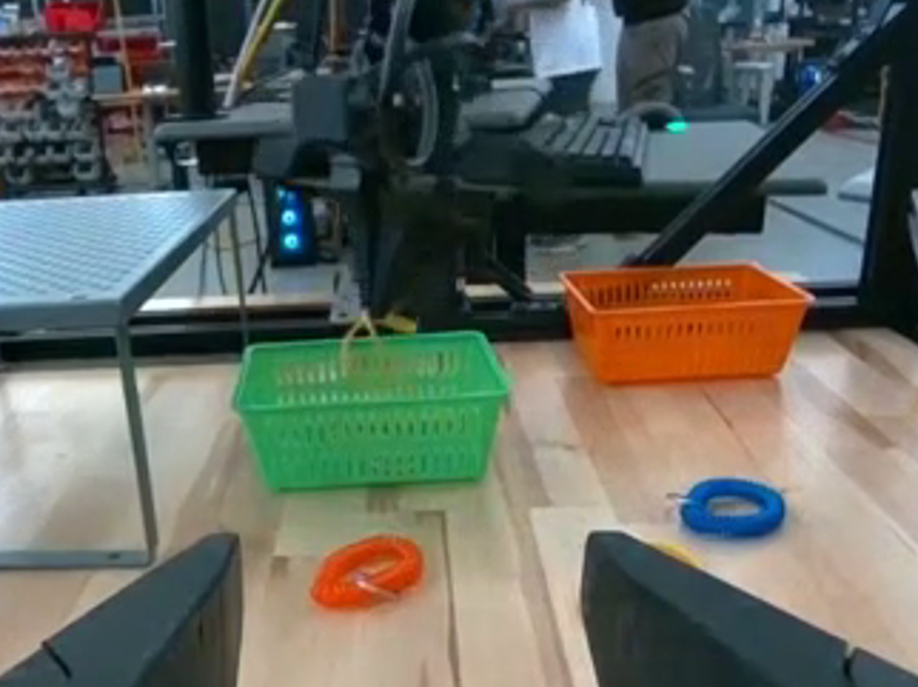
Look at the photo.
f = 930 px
Distance from the fingertips to the grey perforated stand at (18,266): 41.8cm.
